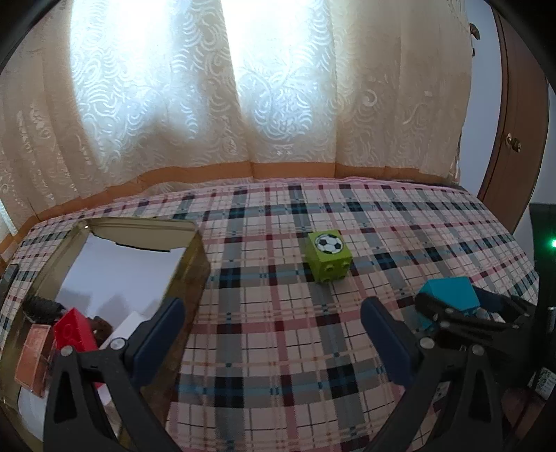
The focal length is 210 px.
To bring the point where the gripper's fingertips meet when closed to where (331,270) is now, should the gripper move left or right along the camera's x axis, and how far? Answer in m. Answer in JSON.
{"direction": "right", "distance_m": 0.053}

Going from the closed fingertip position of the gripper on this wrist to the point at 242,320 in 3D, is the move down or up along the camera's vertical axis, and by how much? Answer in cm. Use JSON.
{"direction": "down", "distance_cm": 3.4}

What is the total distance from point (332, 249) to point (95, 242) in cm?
29.3

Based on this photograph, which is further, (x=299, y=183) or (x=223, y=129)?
(x=299, y=183)

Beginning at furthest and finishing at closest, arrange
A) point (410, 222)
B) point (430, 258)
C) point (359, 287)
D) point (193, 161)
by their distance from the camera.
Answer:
1. point (193, 161)
2. point (410, 222)
3. point (430, 258)
4. point (359, 287)

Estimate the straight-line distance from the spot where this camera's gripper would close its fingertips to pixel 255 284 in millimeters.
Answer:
68

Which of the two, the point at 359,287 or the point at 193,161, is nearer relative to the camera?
the point at 359,287

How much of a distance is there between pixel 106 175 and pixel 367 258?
433mm

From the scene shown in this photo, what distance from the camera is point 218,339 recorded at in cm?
15.4

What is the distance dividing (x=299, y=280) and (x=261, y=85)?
10.17 inches

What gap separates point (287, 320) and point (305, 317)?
0.01 metres

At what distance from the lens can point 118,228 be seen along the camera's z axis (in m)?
0.21

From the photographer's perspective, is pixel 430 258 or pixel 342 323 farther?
pixel 430 258

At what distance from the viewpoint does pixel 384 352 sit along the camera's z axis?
7.2 centimetres

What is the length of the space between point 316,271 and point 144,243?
0.19 metres

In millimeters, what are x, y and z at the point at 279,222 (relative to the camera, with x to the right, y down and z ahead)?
(10, -20, 266)

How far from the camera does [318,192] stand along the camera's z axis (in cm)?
31.8

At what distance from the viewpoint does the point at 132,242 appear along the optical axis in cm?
22.0

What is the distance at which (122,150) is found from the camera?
0.27 meters

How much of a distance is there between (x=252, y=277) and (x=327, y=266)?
73 mm

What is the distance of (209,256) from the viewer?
0.733 feet

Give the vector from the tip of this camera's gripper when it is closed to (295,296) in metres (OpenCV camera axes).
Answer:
(0.022, 0.018, 0.055)

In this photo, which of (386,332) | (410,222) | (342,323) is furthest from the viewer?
(410,222)

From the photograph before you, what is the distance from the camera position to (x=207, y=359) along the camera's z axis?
0.14 metres

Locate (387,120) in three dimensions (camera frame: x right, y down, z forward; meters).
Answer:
(0.197, -0.200, 0.281)

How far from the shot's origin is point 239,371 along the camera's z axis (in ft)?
0.44

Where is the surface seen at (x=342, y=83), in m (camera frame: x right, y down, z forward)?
(0.107, -0.232, 0.246)
